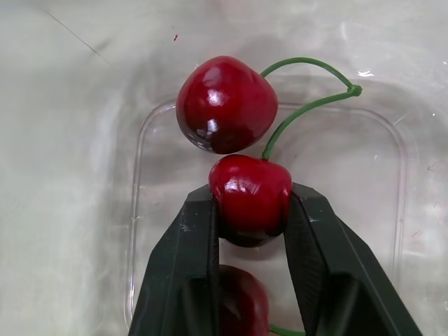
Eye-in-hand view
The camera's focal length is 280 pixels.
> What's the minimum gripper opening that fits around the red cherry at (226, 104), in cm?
3.0 cm.
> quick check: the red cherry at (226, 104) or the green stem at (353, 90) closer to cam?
The red cherry.
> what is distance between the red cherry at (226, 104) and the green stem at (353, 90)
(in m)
0.053 m.
